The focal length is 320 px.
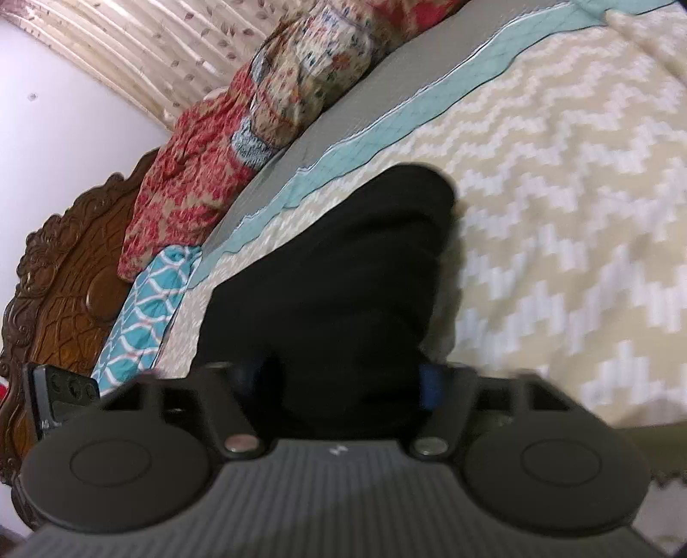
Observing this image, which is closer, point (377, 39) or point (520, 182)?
point (520, 182)

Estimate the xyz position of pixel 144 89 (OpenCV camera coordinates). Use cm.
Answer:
(-95.8, -92.4, 115.9)

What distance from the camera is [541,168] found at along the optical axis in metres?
0.149

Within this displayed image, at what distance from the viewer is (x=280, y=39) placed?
724 mm

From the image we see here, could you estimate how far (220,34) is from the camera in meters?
0.977

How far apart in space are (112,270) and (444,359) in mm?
1212

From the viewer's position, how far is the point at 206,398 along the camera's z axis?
0.073m

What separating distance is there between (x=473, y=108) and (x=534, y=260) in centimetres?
17.6

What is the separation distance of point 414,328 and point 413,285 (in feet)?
0.056

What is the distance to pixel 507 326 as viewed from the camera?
126 millimetres

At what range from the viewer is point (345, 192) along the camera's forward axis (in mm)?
348

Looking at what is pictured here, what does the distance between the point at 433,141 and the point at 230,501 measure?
28.9cm

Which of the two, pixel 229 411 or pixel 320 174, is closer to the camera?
pixel 229 411

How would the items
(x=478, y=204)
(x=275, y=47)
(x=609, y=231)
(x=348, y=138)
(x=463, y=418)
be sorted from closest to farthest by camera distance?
(x=463, y=418), (x=609, y=231), (x=478, y=204), (x=348, y=138), (x=275, y=47)

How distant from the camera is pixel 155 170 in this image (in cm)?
105.1

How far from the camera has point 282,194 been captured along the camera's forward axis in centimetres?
50.3

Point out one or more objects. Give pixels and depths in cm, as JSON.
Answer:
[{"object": "carved wooden headboard", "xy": [73, 275], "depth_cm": 85.2}]

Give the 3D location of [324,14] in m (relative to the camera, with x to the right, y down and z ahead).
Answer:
(-0.031, -0.531, 0.486)
